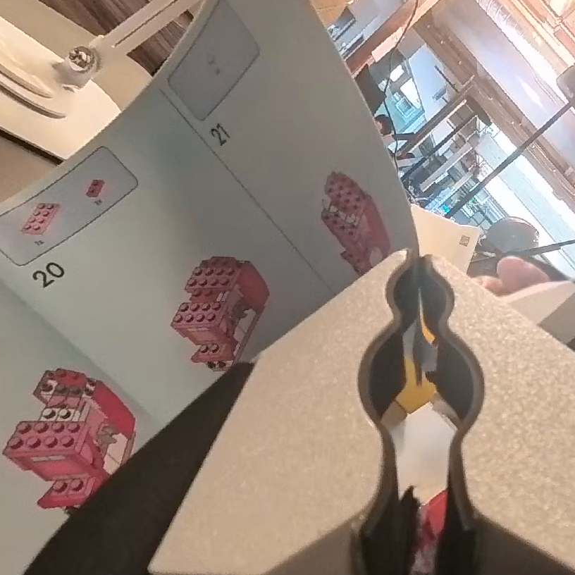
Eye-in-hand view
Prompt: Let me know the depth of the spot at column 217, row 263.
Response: 20.3 centimetres

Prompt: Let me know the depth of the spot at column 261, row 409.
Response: 8.9 centimetres

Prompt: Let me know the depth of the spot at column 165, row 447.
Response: 8.6 centimetres

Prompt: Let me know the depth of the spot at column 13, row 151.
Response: 32.8 centimetres

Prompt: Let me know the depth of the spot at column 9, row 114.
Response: 34.7 centimetres

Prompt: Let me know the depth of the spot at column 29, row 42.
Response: 45.2 centimetres

